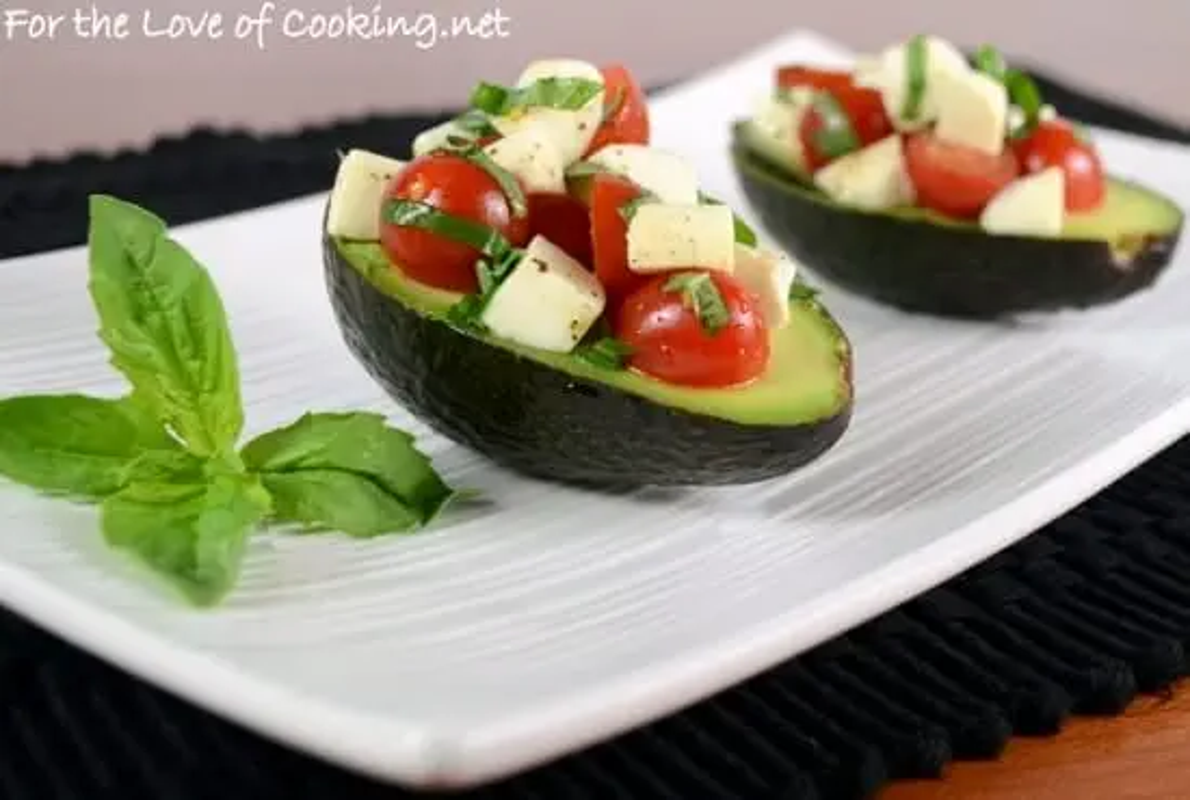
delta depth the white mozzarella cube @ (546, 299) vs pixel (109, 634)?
roughly 8.0 cm
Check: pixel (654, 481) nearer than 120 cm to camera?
yep
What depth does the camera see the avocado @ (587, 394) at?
roughly 52.6 cm
